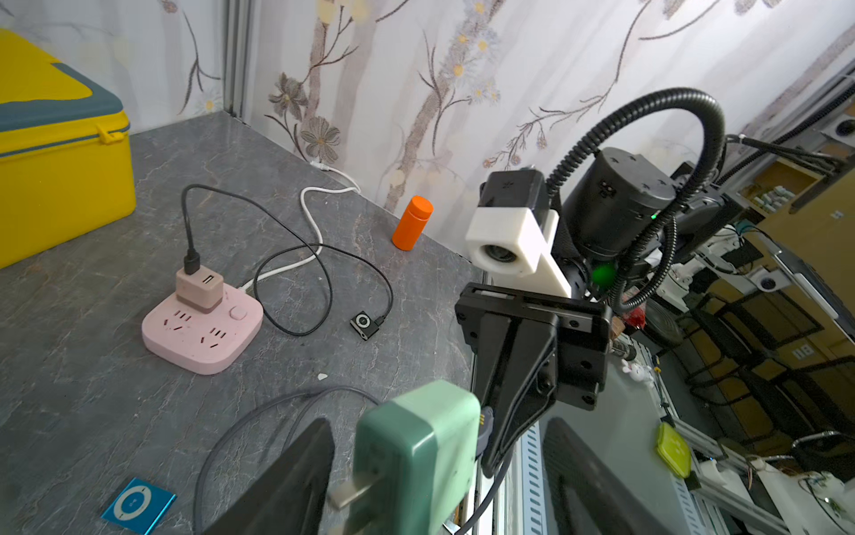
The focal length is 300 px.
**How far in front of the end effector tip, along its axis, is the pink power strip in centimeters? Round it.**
22 centimeters

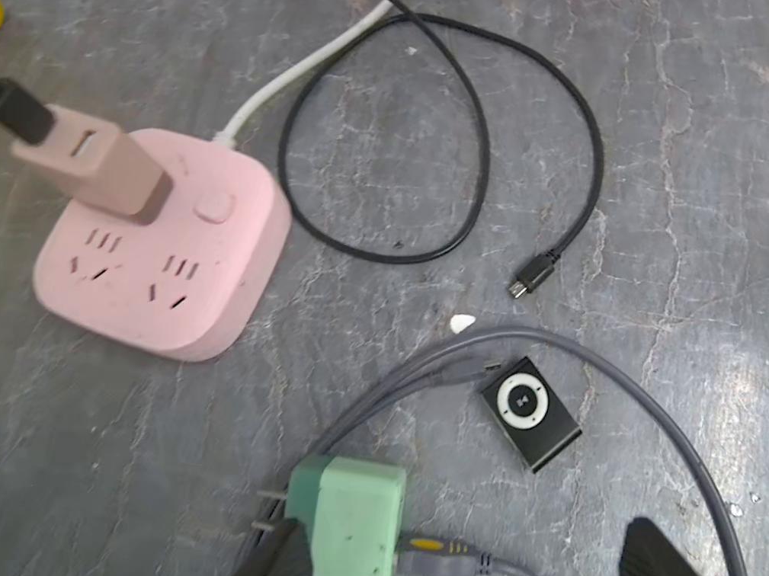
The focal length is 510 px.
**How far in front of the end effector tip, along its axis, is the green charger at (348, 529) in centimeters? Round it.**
7 centimeters

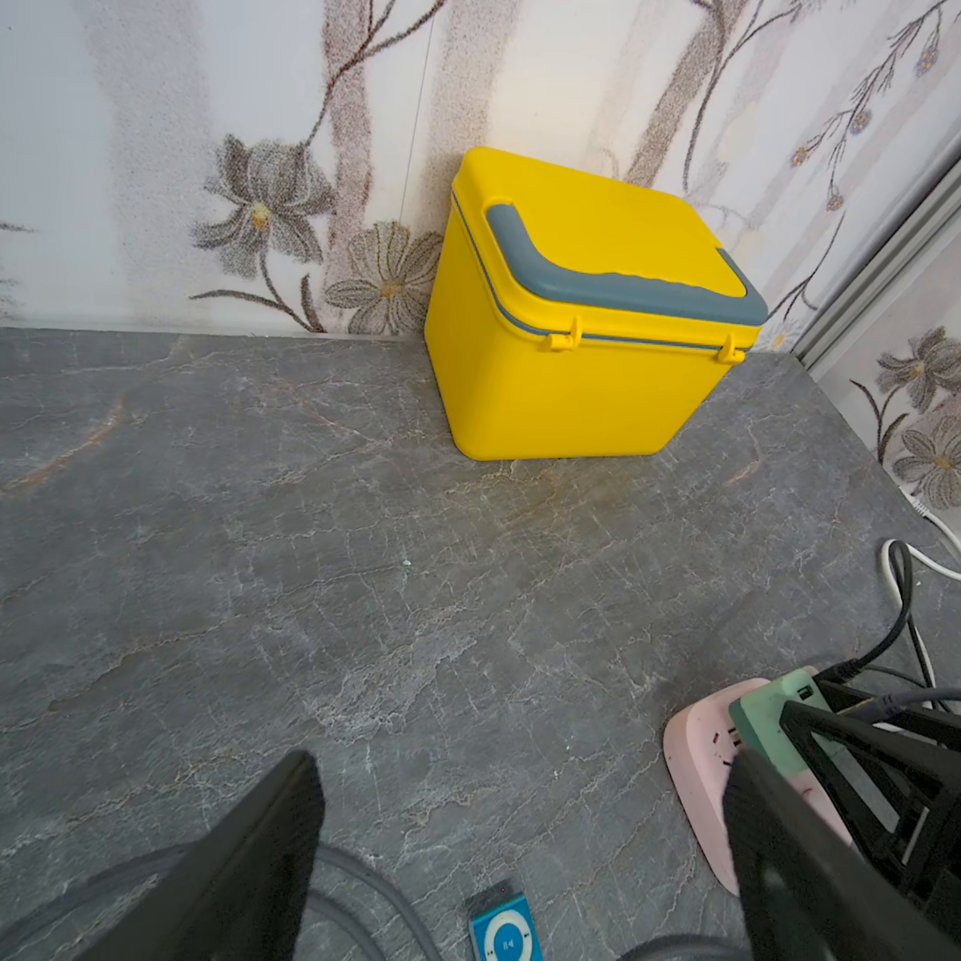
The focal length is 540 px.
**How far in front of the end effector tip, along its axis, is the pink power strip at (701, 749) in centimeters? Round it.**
15 centimeters

